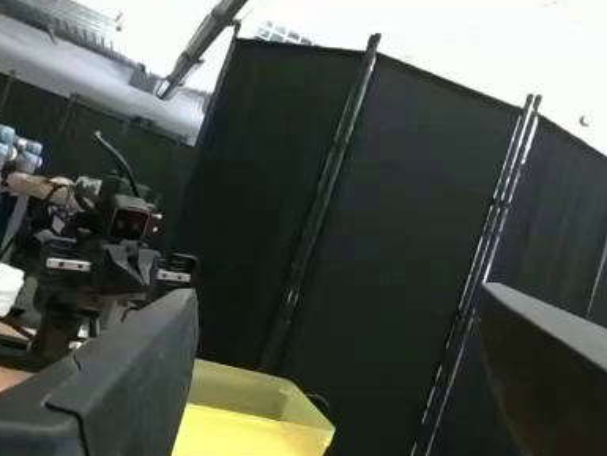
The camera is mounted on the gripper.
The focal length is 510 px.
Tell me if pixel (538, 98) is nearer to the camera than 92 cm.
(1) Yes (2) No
2

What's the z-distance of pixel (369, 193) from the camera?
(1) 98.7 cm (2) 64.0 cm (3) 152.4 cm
3

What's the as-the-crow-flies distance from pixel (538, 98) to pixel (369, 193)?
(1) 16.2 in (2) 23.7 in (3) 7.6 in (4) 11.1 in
2

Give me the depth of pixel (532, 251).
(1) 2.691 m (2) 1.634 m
2

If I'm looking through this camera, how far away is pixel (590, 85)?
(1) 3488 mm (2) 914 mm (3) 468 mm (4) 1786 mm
1

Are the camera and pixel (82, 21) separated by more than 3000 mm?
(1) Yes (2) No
1

